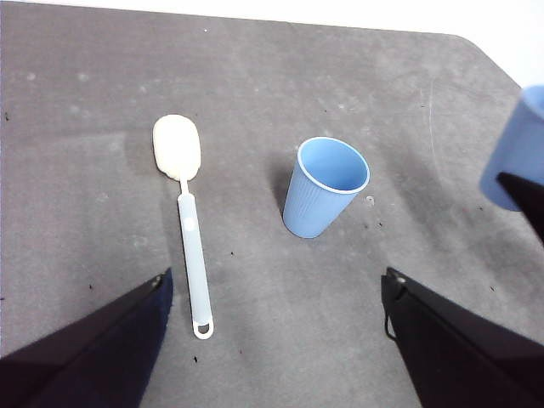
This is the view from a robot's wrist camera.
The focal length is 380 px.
<question>From the image, estimate how long the cup @ x=331, y=172 really is. Answer in a sentence.</question>
<answer>It's 0.118 m long.</answer>
<question>Measure the width of the cup @ x=331, y=172 from the image. Tell me briefly.</question>
<answer>Maybe 0.072 m.</answer>
<question>Compare the grey handle with the cup @ x=331, y=172: which one is closer to the camera? Answer in a sentence.</question>
<answer>Pretty sure it's the grey handle.</answer>
